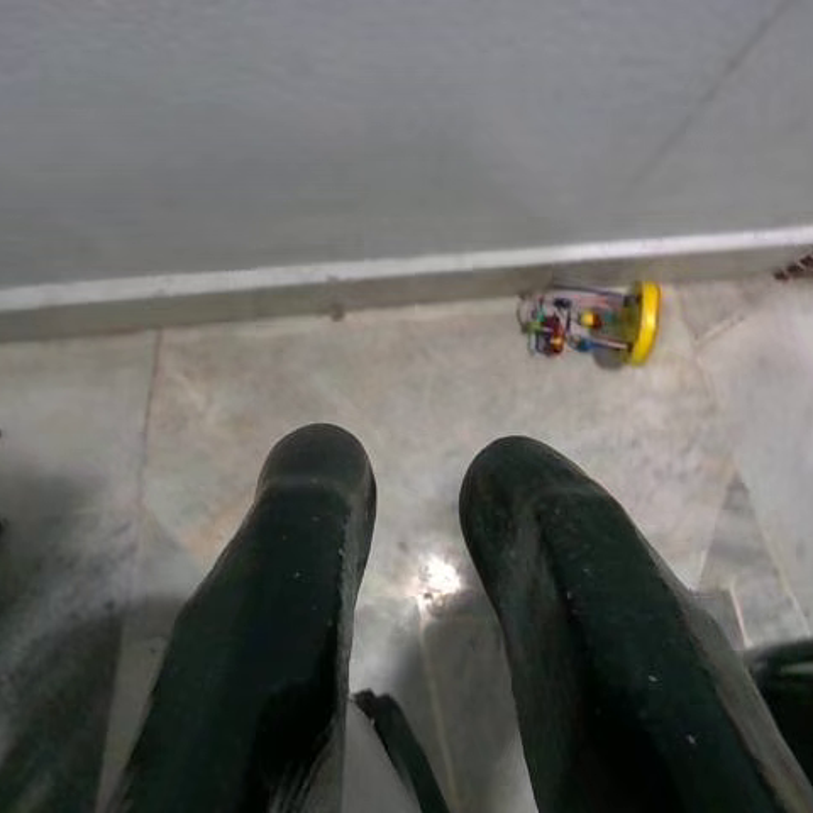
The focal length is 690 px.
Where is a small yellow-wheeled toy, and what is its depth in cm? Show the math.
Position in the image: (588, 320)
Endpoints: (519, 322), (658, 322)
Size in pixels = 658 − 519 = 139 px
Real size ≈ 13.7 cm
Distance from the camera = focal length × real size / size in pixels = 690 × 13.7 / 139 = 68.0 cm
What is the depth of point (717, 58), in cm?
39.6
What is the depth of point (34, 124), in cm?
36.9
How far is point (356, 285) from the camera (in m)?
0.650
